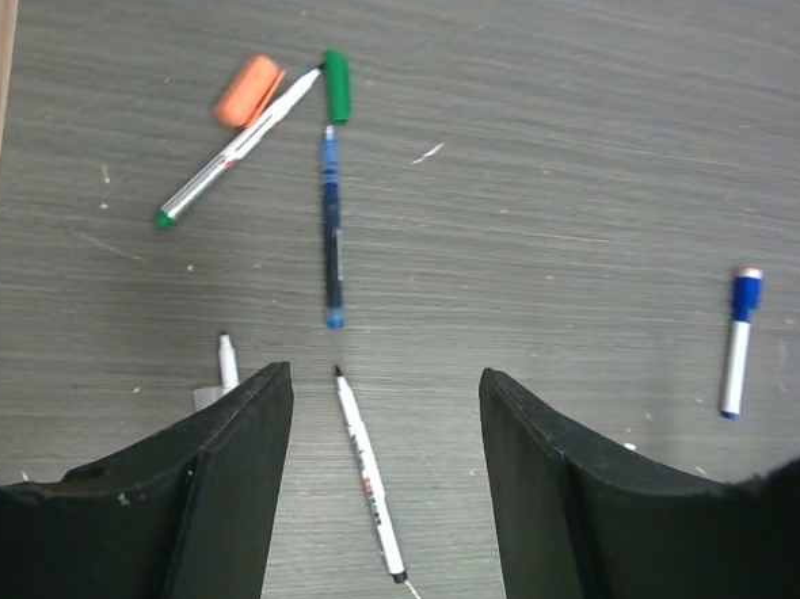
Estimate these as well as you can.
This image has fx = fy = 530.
In the camera image, the small blue pen cap near (749,278) is present on which side of the green cap near (335,65): right or left?
Answer: right
After a quarter turn clockwise of the image, which of the slim white pen near (372,481) or the small blue pen cap near (749,278) lies closer to the left edge?
Answer: the slim white pen
Sweeping a vertical line from the image's left edge toward its right, would it reach the slim white pen near (372,481) before the orange cap near (248,95)?
Answer: no
